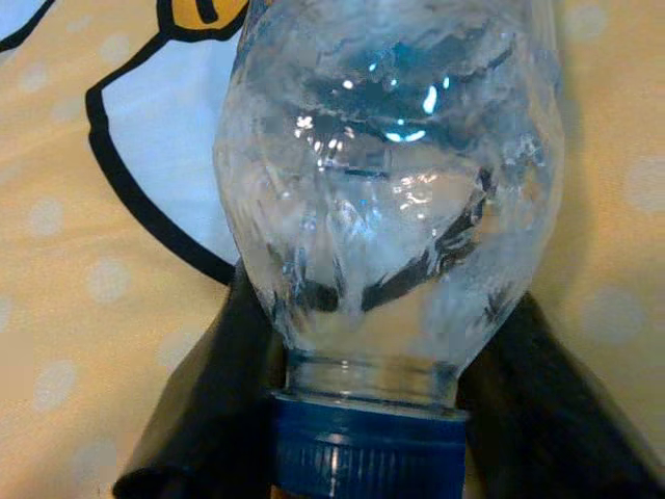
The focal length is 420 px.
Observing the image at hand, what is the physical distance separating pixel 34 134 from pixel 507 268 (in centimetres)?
15.9

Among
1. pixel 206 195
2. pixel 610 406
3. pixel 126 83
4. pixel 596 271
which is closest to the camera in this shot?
pixel 610 406

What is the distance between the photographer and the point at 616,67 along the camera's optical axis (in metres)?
0.106

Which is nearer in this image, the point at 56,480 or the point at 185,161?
the point at 56,480

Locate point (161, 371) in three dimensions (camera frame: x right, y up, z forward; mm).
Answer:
(-39, -28, 96)

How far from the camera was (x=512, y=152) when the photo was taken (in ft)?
0.240

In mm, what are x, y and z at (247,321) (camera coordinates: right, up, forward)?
(-14, -13, 71)

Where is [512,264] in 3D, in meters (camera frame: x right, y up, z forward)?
(0.031, -0.003, 0.072)

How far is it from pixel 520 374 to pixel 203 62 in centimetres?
13.4

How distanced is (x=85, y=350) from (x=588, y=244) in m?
0.119

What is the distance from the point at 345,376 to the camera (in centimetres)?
6.3

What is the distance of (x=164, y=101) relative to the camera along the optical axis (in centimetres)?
14.0

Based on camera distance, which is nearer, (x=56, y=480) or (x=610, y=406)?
(x=610, y=406)

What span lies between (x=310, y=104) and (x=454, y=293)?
39mm

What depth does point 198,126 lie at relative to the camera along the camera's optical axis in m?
0.131

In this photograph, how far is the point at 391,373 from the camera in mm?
63

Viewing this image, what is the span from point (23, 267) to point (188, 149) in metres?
0.057

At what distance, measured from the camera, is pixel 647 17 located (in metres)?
0.111

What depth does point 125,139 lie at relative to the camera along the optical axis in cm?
13.5

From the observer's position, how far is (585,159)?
97mm

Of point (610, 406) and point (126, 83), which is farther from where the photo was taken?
point (126, 83)

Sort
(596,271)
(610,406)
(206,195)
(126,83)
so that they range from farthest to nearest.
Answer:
(126,83) → (206,195) → (596,271) → (610,406)

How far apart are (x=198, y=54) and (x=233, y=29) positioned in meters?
0.014
